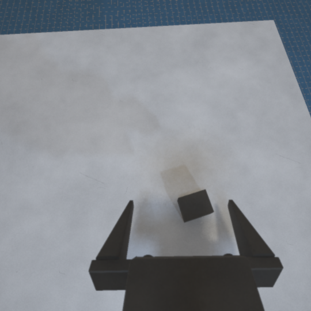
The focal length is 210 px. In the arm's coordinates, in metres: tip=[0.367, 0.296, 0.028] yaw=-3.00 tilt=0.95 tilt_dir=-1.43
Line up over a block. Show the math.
Block: pixel (194, 205)
Going straight down, the gripper lands at: (177, 211)
Error right in the picture ≈ 0.014 m
Error up in the picture ≈ 0.003 m
Picture right, in the arm's axes = (cos(yaw), sin(yaw)) = (cos(-3.00), sin(-3.00)) = (-0.990, -0.141)
Picture up, in the arm's axes = (-sin(yaw), cos(yaw)) = (0.141, -0.990)
Move = error right × picture right + error up × picture up = 0.014 × (-0.990, -0.141) + 0.003 × (0.141, -0.990) = (-0.013, -0.005) m
Goal = tip + move = (0.367, 0.296) + (-0.013, -0.005) = (0.354, 0.291) m
Length of the move = √((-0.013)² + (-0.005)²) = 0.014 m
Lined up to begin with (within 0.02 m)? 0.014 < 0.02, so yes
